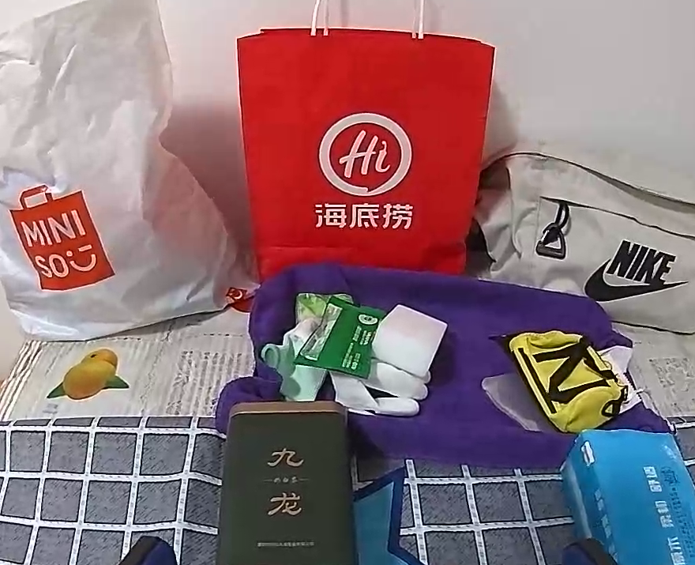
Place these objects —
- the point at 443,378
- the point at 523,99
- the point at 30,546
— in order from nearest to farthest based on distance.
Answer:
the point at 30,546
the point at 443,378
the point at 523,99

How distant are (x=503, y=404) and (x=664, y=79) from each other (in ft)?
1.761

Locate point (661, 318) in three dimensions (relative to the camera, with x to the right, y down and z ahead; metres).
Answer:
(0.378, 0.023, 0.502)

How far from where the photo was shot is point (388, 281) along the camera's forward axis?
504 millimetres

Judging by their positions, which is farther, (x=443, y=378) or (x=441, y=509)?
(x=443, y=378)

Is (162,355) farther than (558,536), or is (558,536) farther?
(162,355)

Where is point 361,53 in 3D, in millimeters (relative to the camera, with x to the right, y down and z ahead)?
(10, -207, 400)

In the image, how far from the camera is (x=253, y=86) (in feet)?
1.364

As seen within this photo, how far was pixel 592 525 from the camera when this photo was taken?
0.873 ft

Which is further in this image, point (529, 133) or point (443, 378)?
point (529, 133)

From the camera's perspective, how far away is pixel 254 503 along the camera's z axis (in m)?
0.250

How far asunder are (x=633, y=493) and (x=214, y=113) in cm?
55.3

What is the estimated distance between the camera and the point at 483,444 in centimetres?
32.8

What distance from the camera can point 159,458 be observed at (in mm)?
327

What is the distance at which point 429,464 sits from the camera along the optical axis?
0.344 metres

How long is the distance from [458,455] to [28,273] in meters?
0.422

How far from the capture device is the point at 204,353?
17.58 inches

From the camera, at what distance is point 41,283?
40.1 centimetres

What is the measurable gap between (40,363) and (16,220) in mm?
161

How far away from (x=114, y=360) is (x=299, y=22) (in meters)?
0.408

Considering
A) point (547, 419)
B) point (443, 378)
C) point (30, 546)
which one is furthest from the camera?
point (443, 378)

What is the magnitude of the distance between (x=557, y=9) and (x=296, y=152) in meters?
0.374

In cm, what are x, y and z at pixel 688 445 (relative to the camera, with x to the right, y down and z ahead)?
(32.0, 13.2, 35.4)
